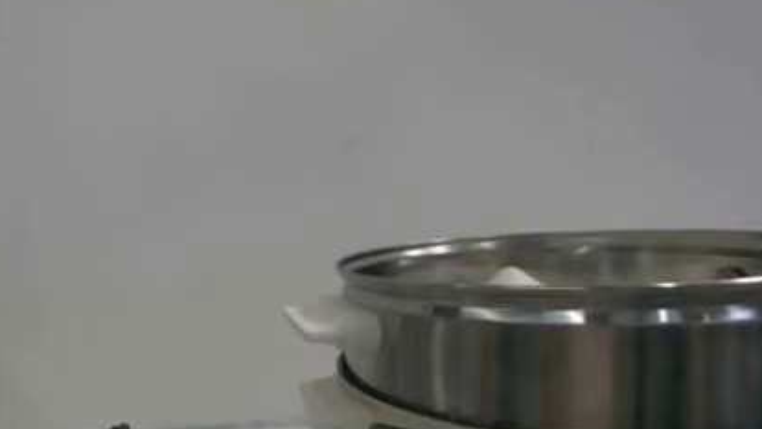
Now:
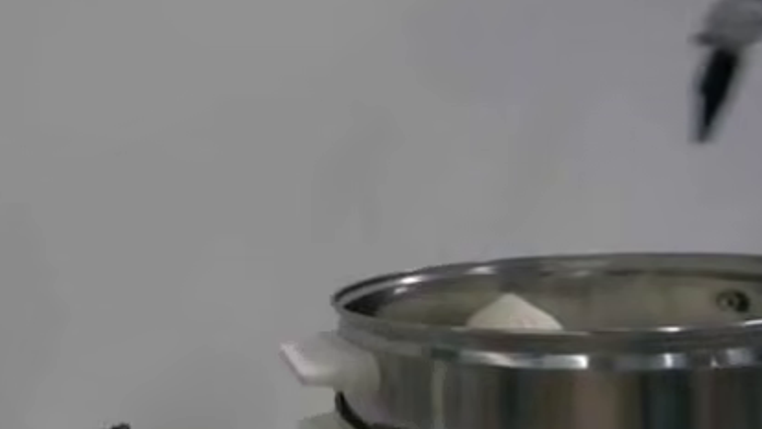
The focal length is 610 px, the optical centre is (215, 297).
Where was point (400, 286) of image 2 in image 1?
[404, 258]
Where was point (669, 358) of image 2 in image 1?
[664, 313]
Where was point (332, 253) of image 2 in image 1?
[338, 228]
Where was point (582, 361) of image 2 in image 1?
[579, 317]
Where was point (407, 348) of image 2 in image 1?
[409, 307]
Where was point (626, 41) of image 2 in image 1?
[640, 23]
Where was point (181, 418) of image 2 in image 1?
[184, 389]
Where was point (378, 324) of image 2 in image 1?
[381, 284]
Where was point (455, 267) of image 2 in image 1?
[460, 242]
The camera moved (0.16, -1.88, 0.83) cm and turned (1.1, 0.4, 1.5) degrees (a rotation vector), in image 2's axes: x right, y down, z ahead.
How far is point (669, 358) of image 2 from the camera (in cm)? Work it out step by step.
In image 1: (664, 313)
Lens distortion: small
With the camera's turn undone = (664, 313) rotated by (-1.1, -0.4, -1.5) degrees = (658, 313)
Disparity in y = 313 − 358 = -45 px
Pixels from centre = 313 − 297 = 16 px
Depth = (focal length × move down − pixels from centre × move ahead) / disparity = (610 × (-1.88) − 16 × 0.83) / (-45) = (-1146.8 − 13.28) / (-45) = -1160.08 / (-45) = 25.8 cm
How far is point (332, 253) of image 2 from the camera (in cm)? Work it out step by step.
In image 1: (338, 228)
Lens distortion: small
With the camera's turn undone = (338, 228) rotated by (-1.1, -0.4, -1.5) degrees = (332, 237)
Disparity in y = 237 − 253 = -16 px
Pixels from centre = 237 − 297 = -60 px
Depth = (focal length × move down − pixels from centre × move ahead) / disparity = (610 × (-1.88) − (-60) × 0.83) / (-16) = (-1146.8 − (-49.8)) / (-16) = -1097 / (-16) = 68.6 cm
